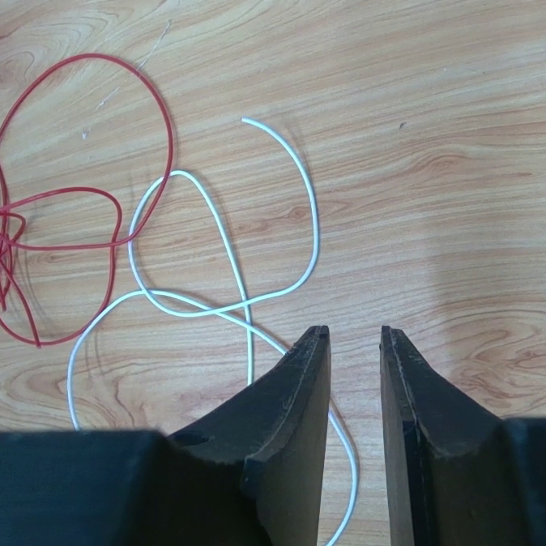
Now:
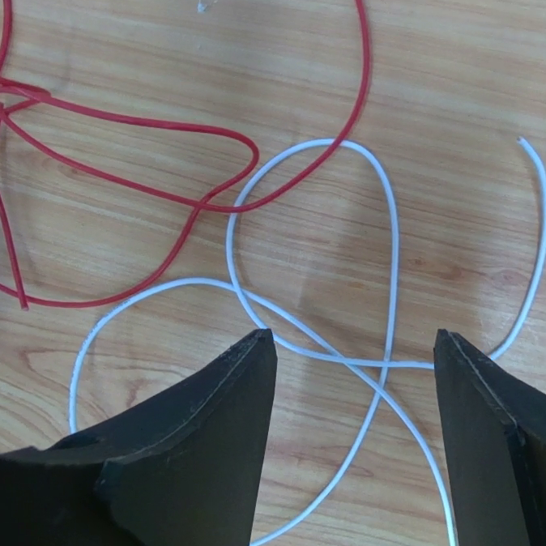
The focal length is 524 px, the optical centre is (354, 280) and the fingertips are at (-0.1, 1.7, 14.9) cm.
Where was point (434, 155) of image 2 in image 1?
[224, 156]
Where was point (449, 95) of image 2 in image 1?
[219, 116]
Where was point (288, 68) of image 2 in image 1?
[134, 145]
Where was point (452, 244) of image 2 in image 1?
[255, 206]
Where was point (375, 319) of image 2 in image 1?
[230, 278]
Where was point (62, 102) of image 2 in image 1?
[36, 221]
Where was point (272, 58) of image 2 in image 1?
[126, 144]
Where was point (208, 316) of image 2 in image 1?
[139, 317]
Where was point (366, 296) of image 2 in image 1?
[219, 264]
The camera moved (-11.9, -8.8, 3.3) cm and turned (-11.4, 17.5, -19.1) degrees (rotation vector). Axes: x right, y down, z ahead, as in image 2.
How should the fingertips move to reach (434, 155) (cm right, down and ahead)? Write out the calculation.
Same point in image 1: (224, 156)
Lens distortion: small
Without the rotation = (224, 156) rotated by (11.4, -17.5, 19.1) degrees = (98, -60)
Disparity in x = 98 - 434 = -336 px
Pixels from centre = 98 - 354 = -256 px
Depth = (focal length · move right - pixels from centre · move ahead) / disparity = (524 · (-11.9) - (-256) · 3.3) / (-336) = (-6235.6 - (-844.8)) / (-336) = -5390.8 / (-336) = 16.0 cm
Right of the camera = (x - centre x) · depth / focal length = (434 - 354) · 16.0 / 524 = 2.4 cm
Down from the camera = (y - centre y) · depth / focal length = (155 - 280) · 16.0 / 524 = -3.8 cm
From the fingertips = (right, down, depth) - fingertips = (2.4, -3.8, 16.0) - (-0.1, 1.7, 14.9) = (2.5, -5.5, 1.1) cm
Would closing now pinch that exact spot? no
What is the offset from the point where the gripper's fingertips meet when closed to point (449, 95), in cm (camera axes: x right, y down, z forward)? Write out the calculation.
Same point in image 1: (219, 116)
Lens distortion: small
Without the rotation = (219, 116) rotated by (11.4, -17.5, 19.1) degrees = (105, -113)
Disparity in x = 105 - 449 = -344 px
Pixels from centre = 105 - 354 = -249 px
Depth = (focal length · move right - pixels from centre · move ahead) / disparity = (524 · (-11.9) - (-249) · 3.3) / (-344) = (-6235.6 - (-821.7)) / (-344) = -5413.9 / (-344) = 15.7 cm
Right of the camera = (x - centre x) · depth / focal length = (449 - 354) · 15.7 / 524 = 2.8 cm
Down from the camera = (y - centre y) · depth / focal length = (95 - 280) · 15.7 / 524 = -5.5 cm
From the fingertips = (right, down, depth) - fingertips = (2.8, -5.5, 15.7) - (-0.1, 1.7, 14.9) = (2.9, -7.2, 0.8) cm
Would closing now pinch that exact spot? no
